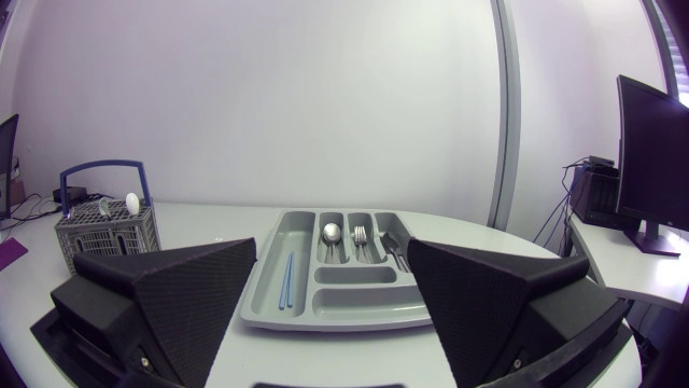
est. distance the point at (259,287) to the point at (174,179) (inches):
26.4
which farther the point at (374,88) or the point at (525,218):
point at (525,218)
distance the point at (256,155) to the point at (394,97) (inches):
19.5
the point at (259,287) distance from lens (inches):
12.9
